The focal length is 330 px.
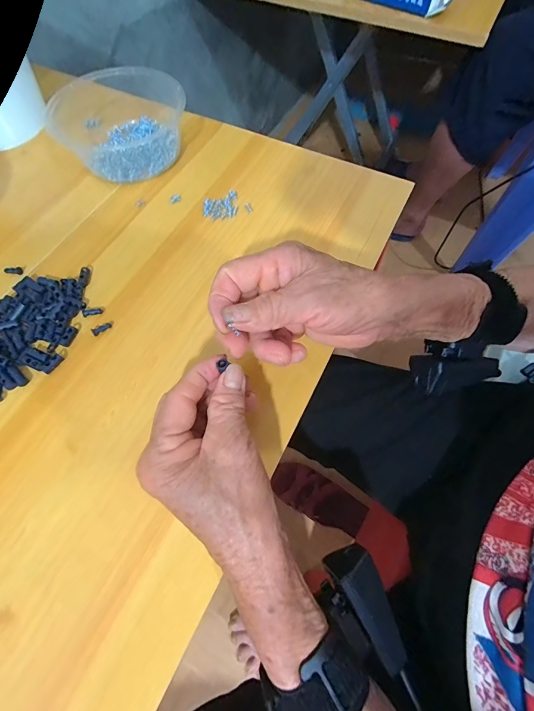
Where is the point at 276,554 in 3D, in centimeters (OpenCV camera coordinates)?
(0.5, 10.9, 18.2)

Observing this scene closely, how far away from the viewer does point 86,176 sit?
1.224 feet

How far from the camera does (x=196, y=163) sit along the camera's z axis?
1.231 ft

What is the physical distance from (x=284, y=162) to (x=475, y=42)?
413 mm

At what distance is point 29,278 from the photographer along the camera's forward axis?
31.1cm

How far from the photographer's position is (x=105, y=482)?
0.24 meters

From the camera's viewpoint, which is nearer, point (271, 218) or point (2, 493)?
point (2, 493)

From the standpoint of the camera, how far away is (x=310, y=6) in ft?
1.80

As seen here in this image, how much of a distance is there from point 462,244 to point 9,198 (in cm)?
106.2

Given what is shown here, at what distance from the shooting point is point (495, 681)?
7.80 inches

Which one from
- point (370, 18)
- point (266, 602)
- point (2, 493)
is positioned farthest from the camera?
point (370, 18)

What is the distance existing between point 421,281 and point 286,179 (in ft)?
0.73

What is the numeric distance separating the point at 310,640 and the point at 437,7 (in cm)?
78.8

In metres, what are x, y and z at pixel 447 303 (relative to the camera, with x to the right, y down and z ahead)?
(0.122, -0.035, 0.224)

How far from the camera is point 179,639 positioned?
0.20 metres

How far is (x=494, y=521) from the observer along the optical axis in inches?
9.09

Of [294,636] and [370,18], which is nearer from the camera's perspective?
[294,636]

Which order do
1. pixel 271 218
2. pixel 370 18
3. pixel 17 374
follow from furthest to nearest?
1. pixel 370 18
2. pixel 271 218
3. pixel 17 374

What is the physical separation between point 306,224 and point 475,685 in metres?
0.37

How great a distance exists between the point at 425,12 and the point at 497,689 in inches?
31.33

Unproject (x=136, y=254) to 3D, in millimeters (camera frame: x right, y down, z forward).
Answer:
(-129, -100, 329)

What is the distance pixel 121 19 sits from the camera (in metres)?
0.55

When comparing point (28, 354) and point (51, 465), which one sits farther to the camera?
point (28, 354)
